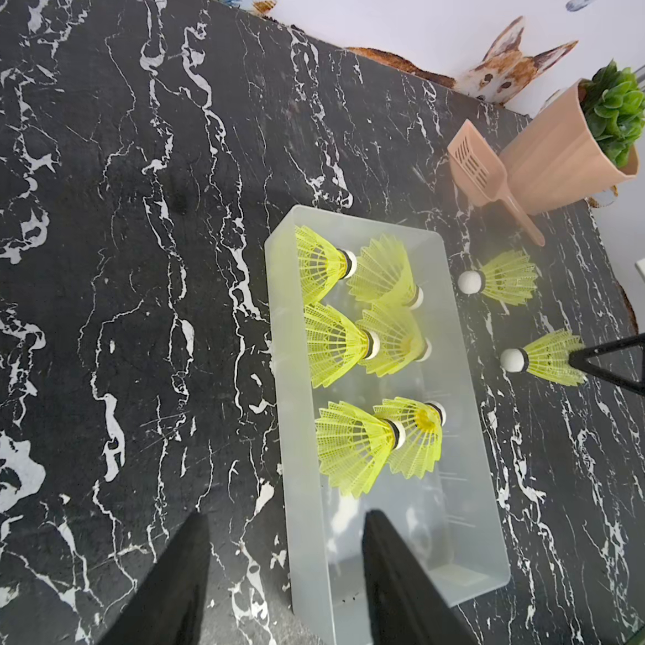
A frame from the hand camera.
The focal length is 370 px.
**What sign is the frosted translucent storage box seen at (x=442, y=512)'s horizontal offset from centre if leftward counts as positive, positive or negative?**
Negative

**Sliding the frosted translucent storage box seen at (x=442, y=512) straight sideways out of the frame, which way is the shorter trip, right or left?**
Right

